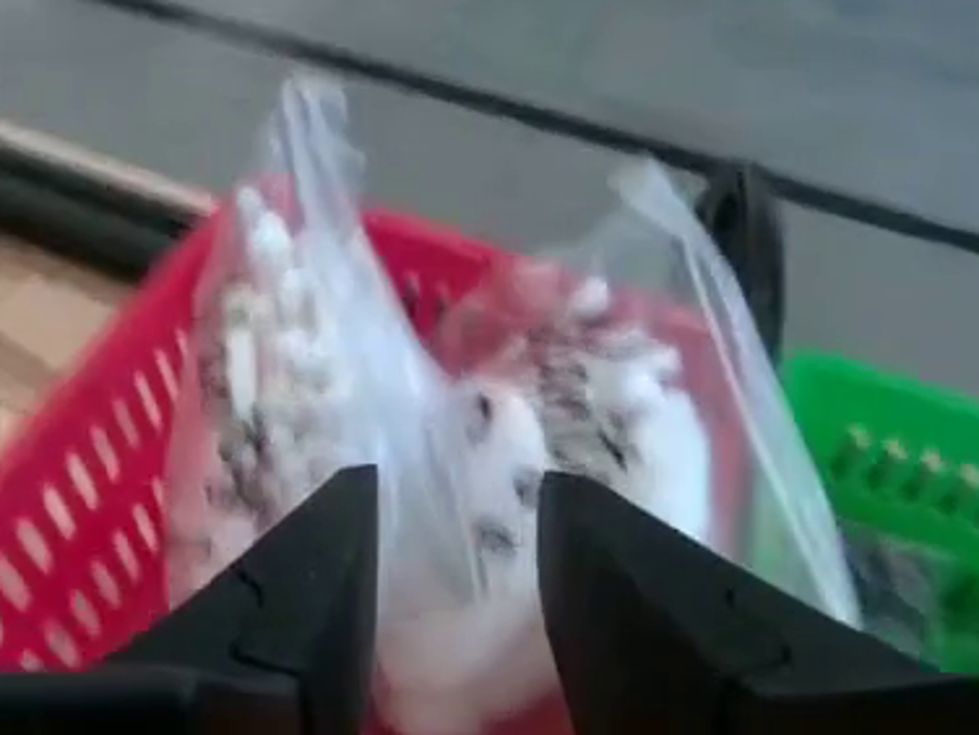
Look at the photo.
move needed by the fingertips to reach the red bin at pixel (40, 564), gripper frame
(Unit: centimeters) 6.7 cm to the left, 2.8 cm down, 2.5 cm forward.
